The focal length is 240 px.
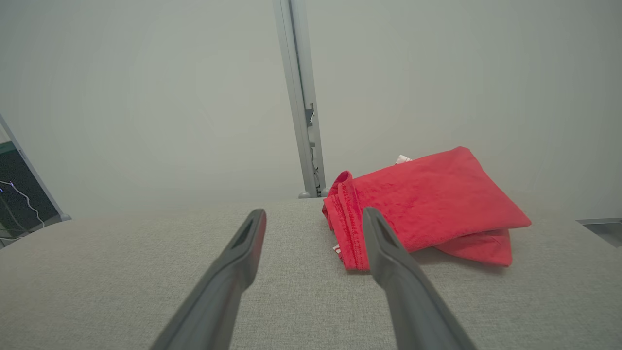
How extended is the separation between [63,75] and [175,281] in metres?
0.786

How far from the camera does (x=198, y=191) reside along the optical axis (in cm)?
80.4

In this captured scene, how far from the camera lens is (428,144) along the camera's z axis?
0.675 m

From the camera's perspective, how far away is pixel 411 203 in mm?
267

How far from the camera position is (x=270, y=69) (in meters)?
0.622

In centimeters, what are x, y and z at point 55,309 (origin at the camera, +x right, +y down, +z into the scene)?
(-31.6, 16.9, 27.8)

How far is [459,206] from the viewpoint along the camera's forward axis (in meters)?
0.243

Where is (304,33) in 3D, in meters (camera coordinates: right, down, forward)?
(-0.013, -0.341, 0.581)

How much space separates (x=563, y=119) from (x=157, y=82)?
1097mm

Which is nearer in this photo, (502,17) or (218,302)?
(218,302)

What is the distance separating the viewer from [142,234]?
411 millimetres

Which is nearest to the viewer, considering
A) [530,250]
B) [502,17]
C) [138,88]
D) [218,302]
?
[218,302]

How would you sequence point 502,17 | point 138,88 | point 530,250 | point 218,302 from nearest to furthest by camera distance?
point 218,302
point 530,250
point 502,17
point 138,88

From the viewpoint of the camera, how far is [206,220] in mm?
416

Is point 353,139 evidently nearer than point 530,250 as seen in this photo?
No

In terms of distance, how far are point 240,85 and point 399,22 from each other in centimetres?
41.9

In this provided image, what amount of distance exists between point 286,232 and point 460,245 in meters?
0.210

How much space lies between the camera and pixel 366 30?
1.842 ft

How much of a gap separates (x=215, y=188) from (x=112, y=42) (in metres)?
0.485

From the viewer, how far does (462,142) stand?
25.98 inches

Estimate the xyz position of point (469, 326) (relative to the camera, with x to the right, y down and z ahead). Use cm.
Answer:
(12.6, 12.1, 18.5)

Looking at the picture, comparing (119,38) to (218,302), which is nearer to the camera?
(218,302)

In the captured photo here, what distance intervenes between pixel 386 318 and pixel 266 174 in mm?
602
